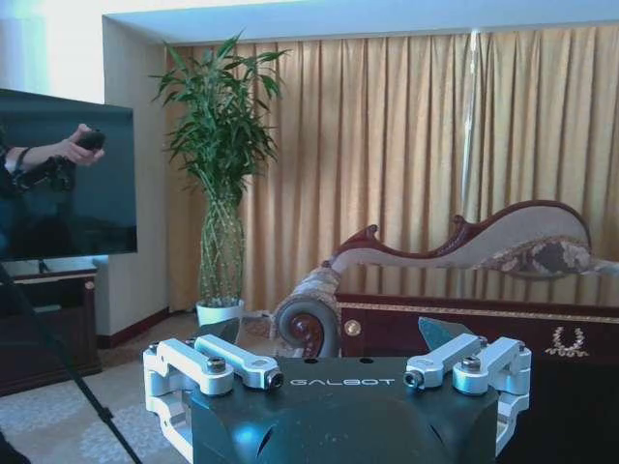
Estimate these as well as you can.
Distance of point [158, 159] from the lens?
10.4 feet
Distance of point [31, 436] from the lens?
5.6 feet
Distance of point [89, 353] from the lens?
7.4 feet
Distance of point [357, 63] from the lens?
9.9 feet
